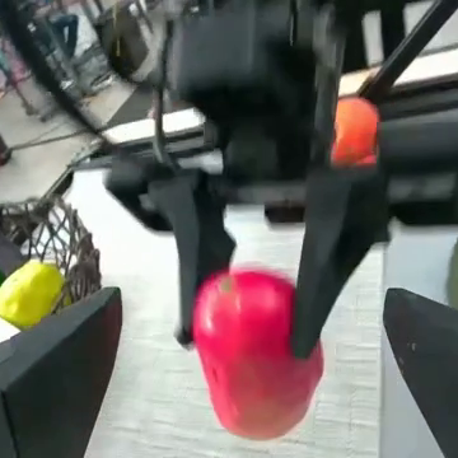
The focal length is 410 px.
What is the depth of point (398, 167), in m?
0.159
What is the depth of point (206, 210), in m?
0.210
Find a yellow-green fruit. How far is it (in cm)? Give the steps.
Position in the image: (28, 291)
Opposite edges: (9, 321), (49, 265)
Apparent size = sqrt((49 - 9)^2 + (321 - 265)^2) = 69 px
Actual size: about 6.7 cm
Distance = focal length * actual size / apparent size = 410 * 6.7 / 69 = 39.8 cm
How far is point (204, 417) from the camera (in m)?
0.320
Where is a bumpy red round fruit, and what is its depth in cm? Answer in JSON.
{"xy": [262, 382], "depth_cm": 16.8}
